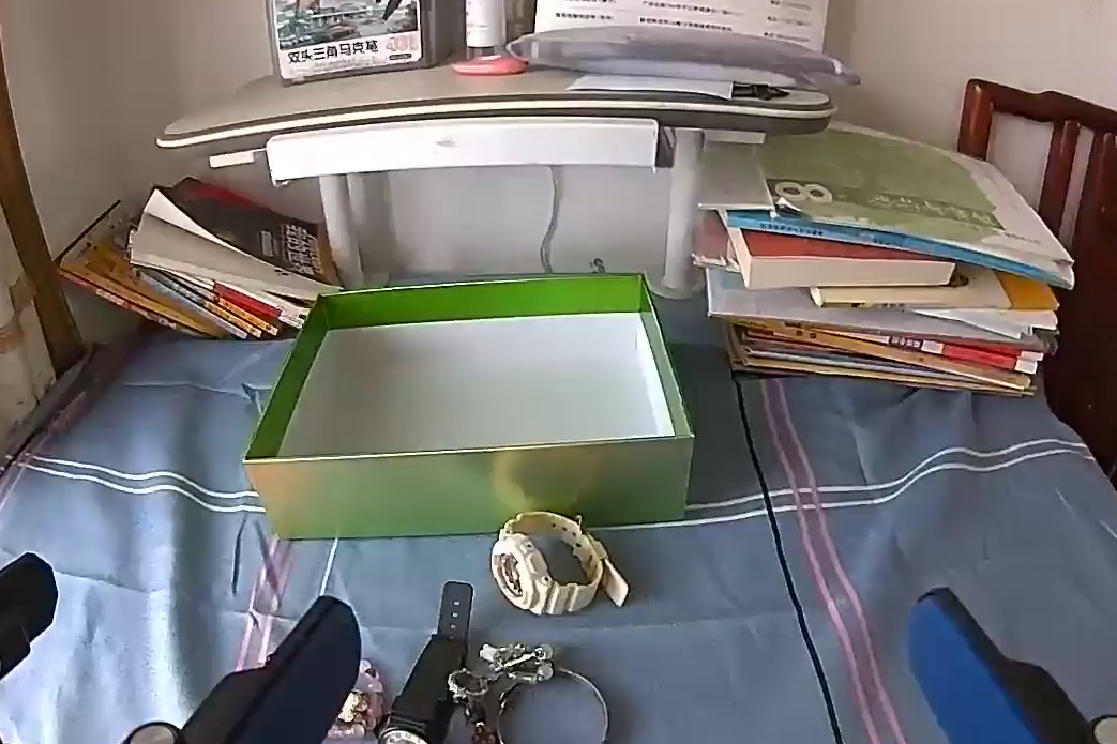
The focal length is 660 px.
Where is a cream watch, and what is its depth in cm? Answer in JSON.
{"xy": [525, 582], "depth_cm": 34.3}
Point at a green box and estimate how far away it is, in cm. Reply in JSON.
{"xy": [423, 408], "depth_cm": 49.8}
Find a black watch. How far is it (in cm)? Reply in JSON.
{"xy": [411, 737], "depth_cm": 26.8}
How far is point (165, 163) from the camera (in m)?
0.569
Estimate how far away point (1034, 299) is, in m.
0.485
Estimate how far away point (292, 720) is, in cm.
7.7
